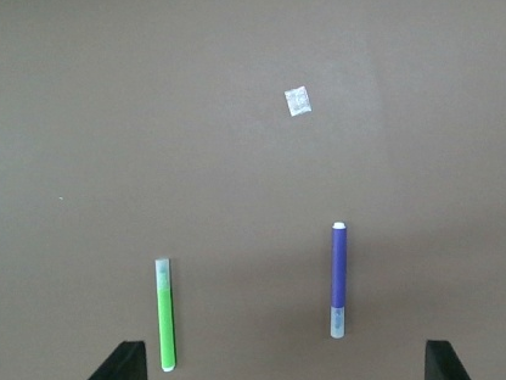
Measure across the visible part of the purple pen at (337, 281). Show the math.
Real size: about 13.6 cm
Opposite edges: (337, 338), (339, 222)
Size in the image = sqrt((339 - 337)^2 + (338 - 222)^2) = 116 px
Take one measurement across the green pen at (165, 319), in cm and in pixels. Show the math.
Real size: about 13.3 cm
Opposite edges: (162, 258), (168, 370)
Size in the image = sqrt((168 - 162)^2 + (370 - 258)^2) = 112 px
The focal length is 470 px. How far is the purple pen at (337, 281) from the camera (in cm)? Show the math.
Distance from the camera = focal length * real size / size in the image = 470 * 13.6 / 116 = 55.1 cm
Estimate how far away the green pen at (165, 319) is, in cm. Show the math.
Distance from the camera = focal length * real size / size in the image = 470 * 13.3 / 112 = 55.8 cm
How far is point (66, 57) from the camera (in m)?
0.551
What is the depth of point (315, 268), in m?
0.548
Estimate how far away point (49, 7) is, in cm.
54.9
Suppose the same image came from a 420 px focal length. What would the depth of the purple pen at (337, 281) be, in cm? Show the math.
Distance from the camera = focal length * real size / size in the image = 420 * 13.6 / 116 = 49.2 cm
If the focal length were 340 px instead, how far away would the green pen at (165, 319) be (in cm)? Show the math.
Distance from the camera = focal length * real size / size in the image = 340 * 13.3 / 112 = 40.4 cm
